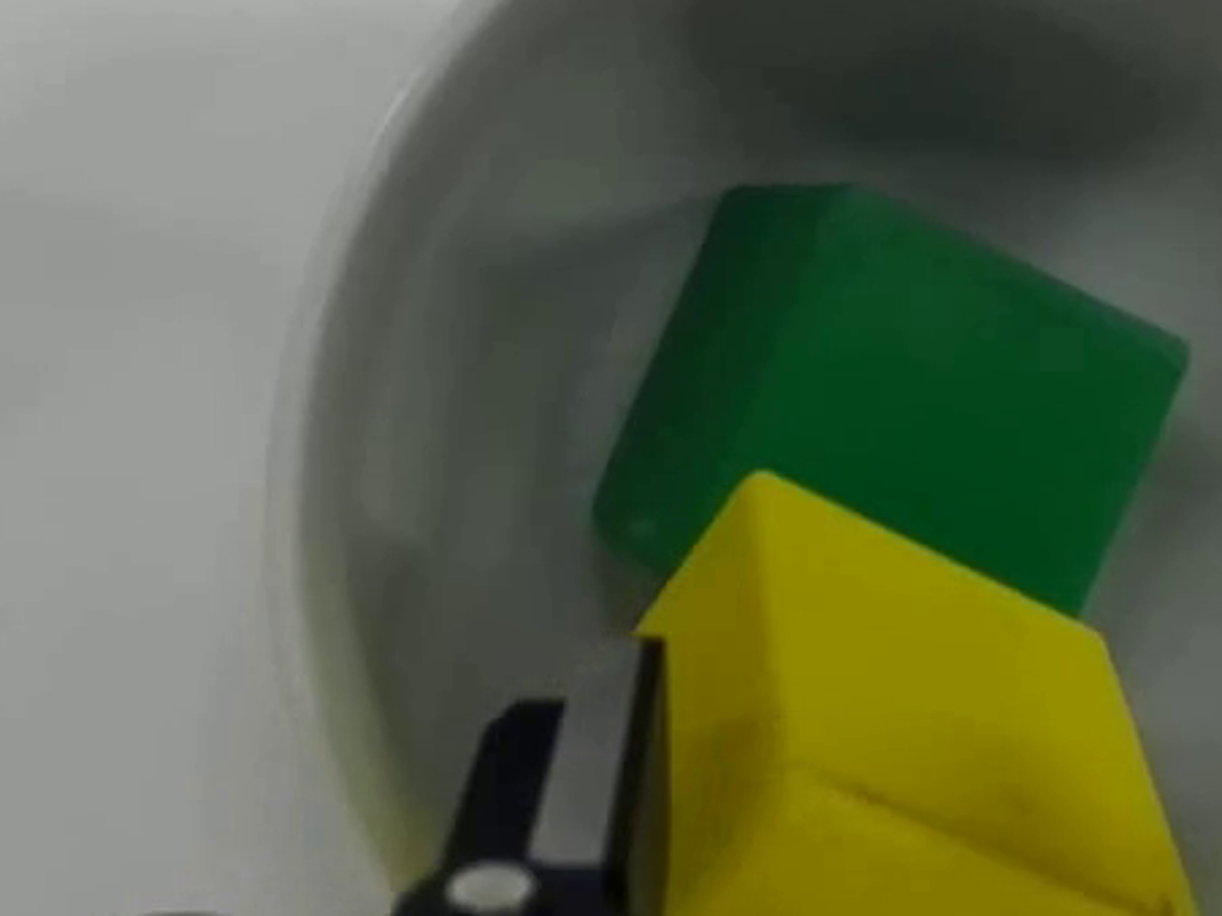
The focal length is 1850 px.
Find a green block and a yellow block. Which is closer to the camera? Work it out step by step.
Green block: pixel (890, 364), depth ≈ 21.2 cm
Yellow block: pixel (914, 803), depth ≈ 16.7 cm
Compare the depths: 16.7 < 21.2
Closer to the camera: yellow block
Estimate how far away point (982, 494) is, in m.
0.218
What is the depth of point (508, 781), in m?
0.136
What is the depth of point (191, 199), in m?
0.242
